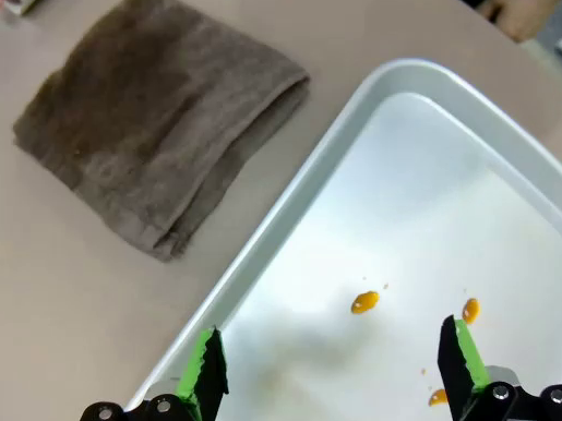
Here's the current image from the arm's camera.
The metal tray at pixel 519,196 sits 26.2 cm from the camera.
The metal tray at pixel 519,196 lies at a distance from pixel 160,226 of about 25.3 cm.
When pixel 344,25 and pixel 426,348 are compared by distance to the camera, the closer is pixel 426,348.
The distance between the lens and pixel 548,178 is 25.8 cm.
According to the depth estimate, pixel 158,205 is 22.9 cm from the camera.
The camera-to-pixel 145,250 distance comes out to 23.4 cm.
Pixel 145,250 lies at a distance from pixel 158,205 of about 3.0 cm.
